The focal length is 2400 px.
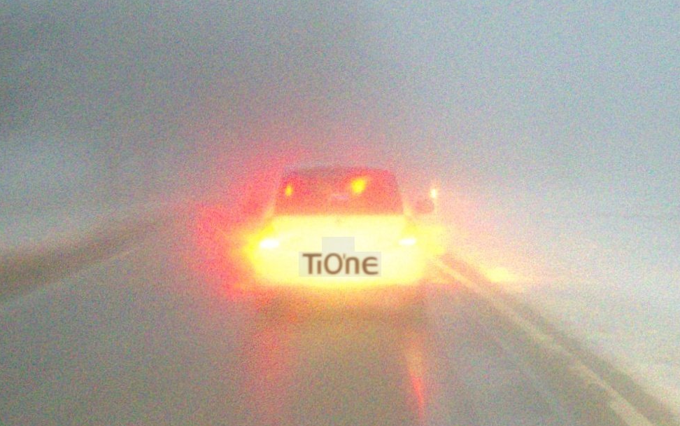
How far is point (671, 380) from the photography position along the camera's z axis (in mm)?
15323

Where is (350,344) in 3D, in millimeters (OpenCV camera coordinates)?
(97, 1134, 20924)

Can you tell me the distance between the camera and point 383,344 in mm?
20971

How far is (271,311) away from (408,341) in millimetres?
1226

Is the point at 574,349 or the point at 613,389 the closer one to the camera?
the point at 613,389

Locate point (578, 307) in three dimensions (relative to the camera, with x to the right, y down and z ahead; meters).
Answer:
(2.27, 0.89, 22.76)

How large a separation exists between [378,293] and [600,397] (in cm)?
664

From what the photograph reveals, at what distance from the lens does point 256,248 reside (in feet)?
69.1

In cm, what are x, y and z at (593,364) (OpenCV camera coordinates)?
(177, 106, 1674)

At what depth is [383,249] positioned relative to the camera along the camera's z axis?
2091 cm

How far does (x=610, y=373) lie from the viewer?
16105 mm

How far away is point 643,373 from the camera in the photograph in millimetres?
15720

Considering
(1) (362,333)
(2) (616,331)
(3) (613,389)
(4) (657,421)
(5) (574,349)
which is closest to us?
(4) (657,421)

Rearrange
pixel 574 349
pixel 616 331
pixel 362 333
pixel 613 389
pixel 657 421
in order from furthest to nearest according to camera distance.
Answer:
pixel 362 333 → pixel 616 331 → pixel 574 349 → pixel 613 389 → pixel 657 421

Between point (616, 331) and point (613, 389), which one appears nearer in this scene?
point (613, 389)

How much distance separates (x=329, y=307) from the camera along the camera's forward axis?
20.9m

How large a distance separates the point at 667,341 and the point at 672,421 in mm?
6091

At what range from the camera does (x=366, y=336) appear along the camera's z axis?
68.8 feet

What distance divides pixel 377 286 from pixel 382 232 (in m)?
0.47

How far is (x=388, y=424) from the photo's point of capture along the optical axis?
13.0m

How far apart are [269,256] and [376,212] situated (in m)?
1.02

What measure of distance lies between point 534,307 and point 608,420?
8.47m

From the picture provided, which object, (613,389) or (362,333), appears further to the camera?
(362,333)
